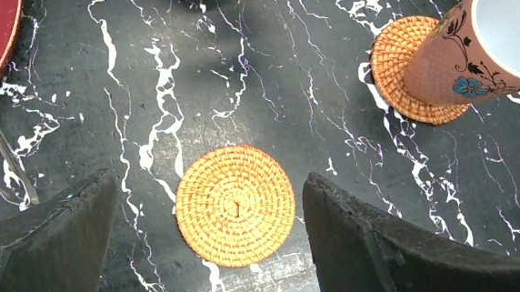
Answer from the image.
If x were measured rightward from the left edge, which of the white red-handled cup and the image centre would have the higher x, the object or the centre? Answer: the object
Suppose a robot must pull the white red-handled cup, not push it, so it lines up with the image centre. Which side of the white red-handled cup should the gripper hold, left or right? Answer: left
